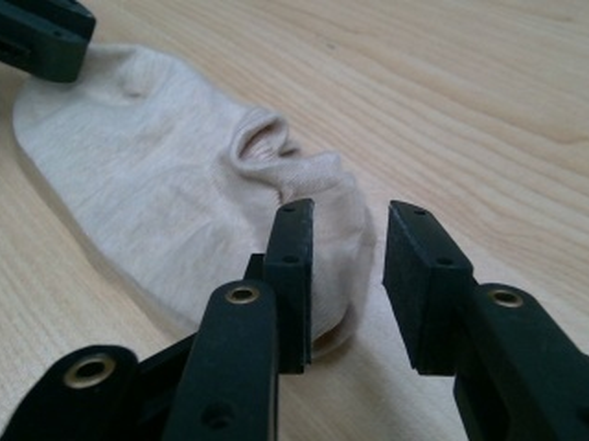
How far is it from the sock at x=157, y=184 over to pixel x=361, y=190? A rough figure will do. approx. 8 cm
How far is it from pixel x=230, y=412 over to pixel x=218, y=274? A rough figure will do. approx. 7 cm
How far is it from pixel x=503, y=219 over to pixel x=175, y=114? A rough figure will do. approx. 13 cm
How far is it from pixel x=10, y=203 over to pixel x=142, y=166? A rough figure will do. approx. 6 cm
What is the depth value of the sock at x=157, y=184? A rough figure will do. approx. 14 cm
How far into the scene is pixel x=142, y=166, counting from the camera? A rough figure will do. approx. 15 cm
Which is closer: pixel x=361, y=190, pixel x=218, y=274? pixel x=218, y=274
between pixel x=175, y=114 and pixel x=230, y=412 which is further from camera pixel x=175, y=114
